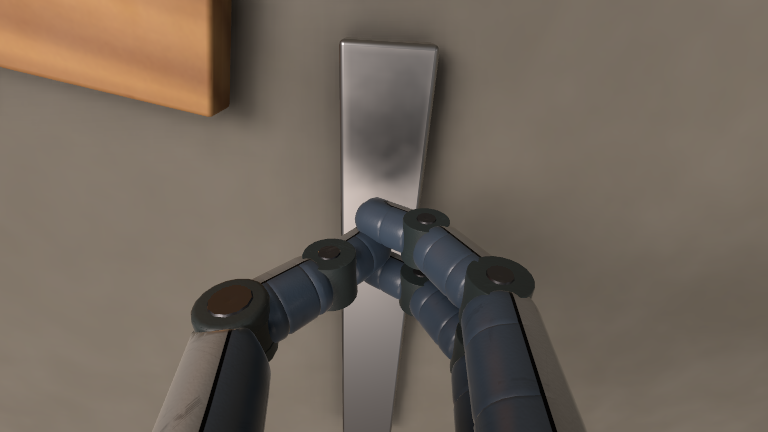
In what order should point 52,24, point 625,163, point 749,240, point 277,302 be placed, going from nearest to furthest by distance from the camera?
1. point 277,302
2. point 52,24
3. point 625,163
4. point 749,240

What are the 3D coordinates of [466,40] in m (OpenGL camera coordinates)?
(0.031, 0.066, -0.127)

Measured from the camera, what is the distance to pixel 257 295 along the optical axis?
0.263 ft

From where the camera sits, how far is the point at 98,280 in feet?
0.616

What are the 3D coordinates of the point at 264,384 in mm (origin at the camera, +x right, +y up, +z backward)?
(-24, -34, -68)

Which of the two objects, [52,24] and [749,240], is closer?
[52,24]

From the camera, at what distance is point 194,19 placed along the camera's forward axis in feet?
0.355

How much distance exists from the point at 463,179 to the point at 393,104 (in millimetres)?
52

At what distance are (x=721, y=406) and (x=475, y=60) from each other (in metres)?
0.318

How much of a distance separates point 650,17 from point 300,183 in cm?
15.2

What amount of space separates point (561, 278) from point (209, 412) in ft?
0.600

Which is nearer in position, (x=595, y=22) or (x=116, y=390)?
(x=595, y=22)

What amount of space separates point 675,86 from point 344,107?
133 mm

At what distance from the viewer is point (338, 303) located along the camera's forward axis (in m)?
0.097

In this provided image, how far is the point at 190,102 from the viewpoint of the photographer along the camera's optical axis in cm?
12.1

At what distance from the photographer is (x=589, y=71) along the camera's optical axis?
133mm

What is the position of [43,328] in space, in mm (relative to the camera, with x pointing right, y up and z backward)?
(-210, -69, -207)

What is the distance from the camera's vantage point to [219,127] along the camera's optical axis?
144 mm

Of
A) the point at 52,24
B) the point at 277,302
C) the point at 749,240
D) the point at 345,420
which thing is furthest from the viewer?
the point at 345,420

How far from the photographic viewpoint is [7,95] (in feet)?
0.451

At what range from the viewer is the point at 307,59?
5.14 inches

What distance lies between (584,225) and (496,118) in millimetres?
75

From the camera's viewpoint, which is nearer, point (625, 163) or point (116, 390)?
point (625, 163)
